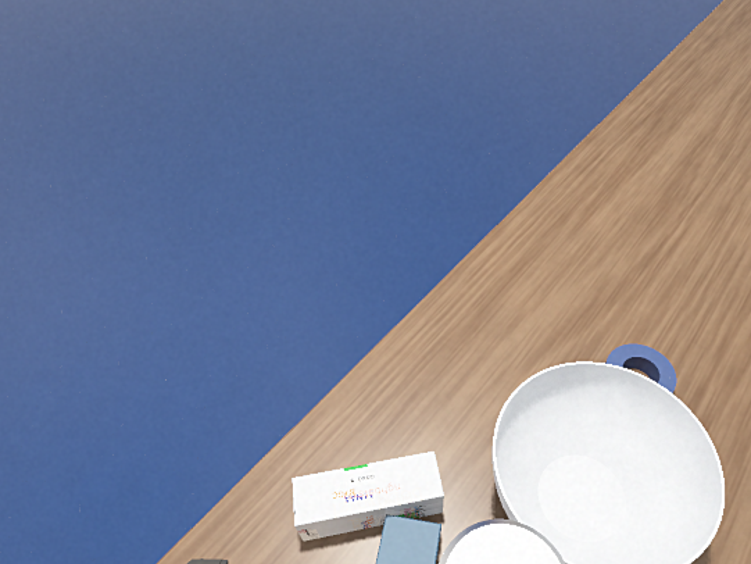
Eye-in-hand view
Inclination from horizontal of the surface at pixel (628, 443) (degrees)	47 degrees
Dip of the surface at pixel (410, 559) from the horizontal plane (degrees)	0 degrees
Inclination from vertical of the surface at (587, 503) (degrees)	90 degrees
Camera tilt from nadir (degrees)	42 degrees
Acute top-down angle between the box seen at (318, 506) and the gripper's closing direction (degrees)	12 degrees
